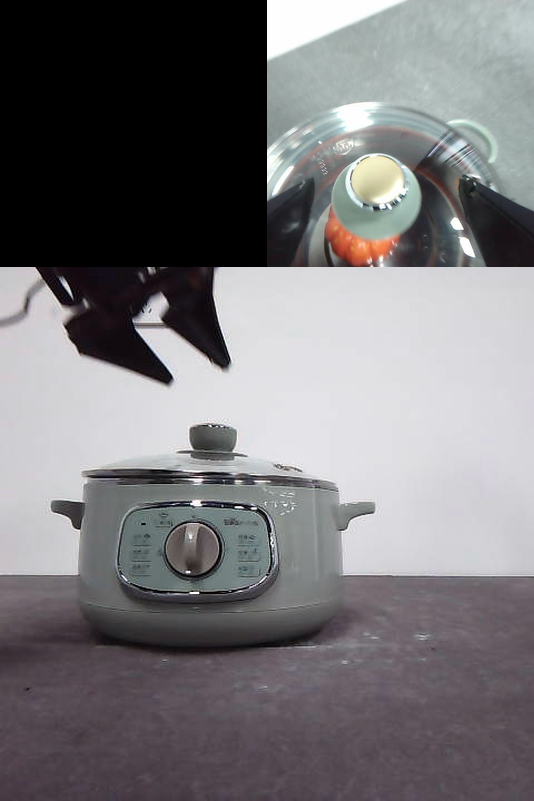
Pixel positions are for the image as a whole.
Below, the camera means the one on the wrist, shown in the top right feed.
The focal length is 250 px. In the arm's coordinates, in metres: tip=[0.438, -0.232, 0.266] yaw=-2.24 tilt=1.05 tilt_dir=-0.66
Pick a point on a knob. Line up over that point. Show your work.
Knob: pixel (376, 199)
Going straight down, the gripper lands at: (389, 234)
Gap right in the image ≈ -0.009 m
Gap up in the image ≈ 0.017 m
Image right, in the arm's axes = (cos(yaw), sin(yaw)) = (cos(-2.24), sin(-2.24)) = (-0.620, -0.784)
Image up, in the arm's axes = (-sin(yaw), cos(yaw)) = (0.784, -0.620)
Move = gap right · image right + gap up · image up = -0.009 · (-0.620, -0.784) + 0.017 · (0.784, -0.620) = (0.019, -0.003) m
Goal = tip + move = (0.438, -0.232) + (0.019, -0.003) = (0.457, -0.235) m
Distance to move = √(0.019² + (-0.003)²) = 0.019 m
Lined up before the move (within 0.02 m)? 0.019 < 0.02, so yes
